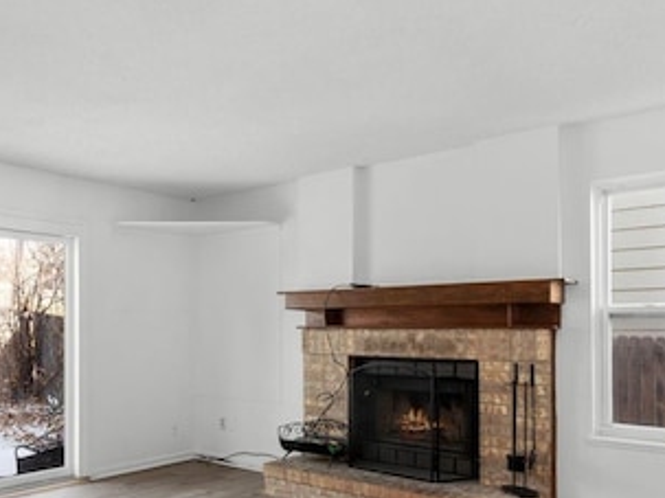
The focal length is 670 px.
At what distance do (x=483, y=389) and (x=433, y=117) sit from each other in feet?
5.73

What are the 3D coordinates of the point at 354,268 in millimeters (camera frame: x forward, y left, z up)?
(5232, -136, -160)

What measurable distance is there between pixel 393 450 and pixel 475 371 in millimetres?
819

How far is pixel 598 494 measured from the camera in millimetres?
4222

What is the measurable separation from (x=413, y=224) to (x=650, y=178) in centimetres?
144

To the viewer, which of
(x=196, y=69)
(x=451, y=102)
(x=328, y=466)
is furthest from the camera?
(x=328, y=466)

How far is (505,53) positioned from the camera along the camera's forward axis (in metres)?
3.31

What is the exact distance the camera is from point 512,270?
461cm

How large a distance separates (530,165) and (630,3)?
173 cm

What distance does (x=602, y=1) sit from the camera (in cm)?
286

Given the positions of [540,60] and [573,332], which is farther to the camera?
[573,332]

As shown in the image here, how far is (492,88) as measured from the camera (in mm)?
3764

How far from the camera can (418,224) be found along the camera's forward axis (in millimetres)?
5109

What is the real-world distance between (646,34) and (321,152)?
214 centimetres

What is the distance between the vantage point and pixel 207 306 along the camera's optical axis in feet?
20.1

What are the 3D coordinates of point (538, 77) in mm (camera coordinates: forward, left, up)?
(3647, -949, 806)

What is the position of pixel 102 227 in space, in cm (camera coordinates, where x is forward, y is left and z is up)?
(537, 191, 19)

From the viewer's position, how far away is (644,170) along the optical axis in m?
4.32

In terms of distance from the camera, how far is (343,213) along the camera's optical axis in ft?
17.4

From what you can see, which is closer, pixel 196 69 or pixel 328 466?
pixel 196 69

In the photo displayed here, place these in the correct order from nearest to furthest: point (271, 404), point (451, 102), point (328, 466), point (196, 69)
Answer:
1. point (196, 69)
2. point (451, 102)
3. point (328, 466)
4. point (271, 404)

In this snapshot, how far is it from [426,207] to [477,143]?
55 centimetres

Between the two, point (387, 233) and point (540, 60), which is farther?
point (387, 233)
